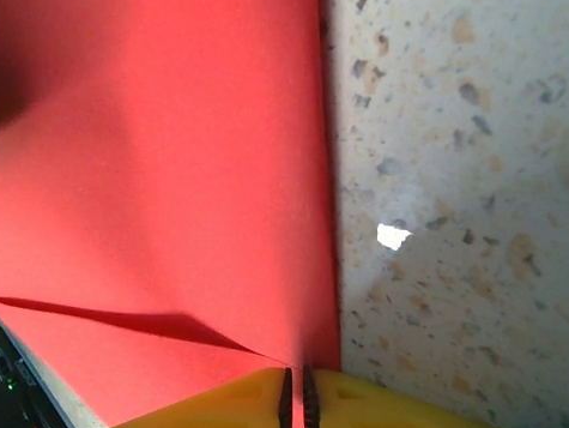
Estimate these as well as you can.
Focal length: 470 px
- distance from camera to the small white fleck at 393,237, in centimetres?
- It's about 6.7 centimetres away.
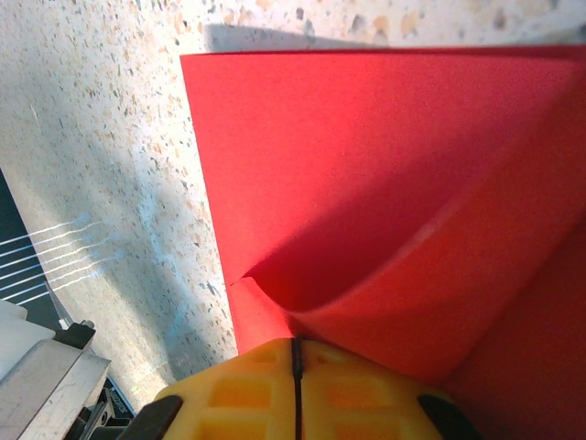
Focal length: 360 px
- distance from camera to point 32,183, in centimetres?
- It's about 33.2 centimetres away.
